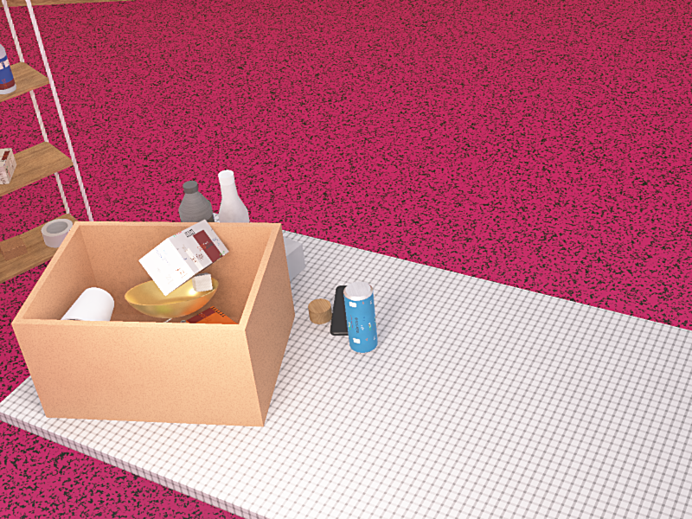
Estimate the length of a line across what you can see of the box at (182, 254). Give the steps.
Real size ≈ 7.6 cm
Edge pixels: (170, 237), (197, 274)
Apparent size = √((197 − 170)² + (274 − 237)²) = 46 px
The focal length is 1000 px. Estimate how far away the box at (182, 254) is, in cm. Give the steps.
Depth = focal length × real size / apparent size = 1000 × 7.6 / 46 = 165.2 cm
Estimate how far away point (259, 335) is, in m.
1.686
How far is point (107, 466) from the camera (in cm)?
266.2
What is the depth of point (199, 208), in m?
2.046
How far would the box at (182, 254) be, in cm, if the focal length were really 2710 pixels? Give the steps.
Depth = focal length × real size / apparent size = 2710 × 7.6 / 46 = 447.7 cm
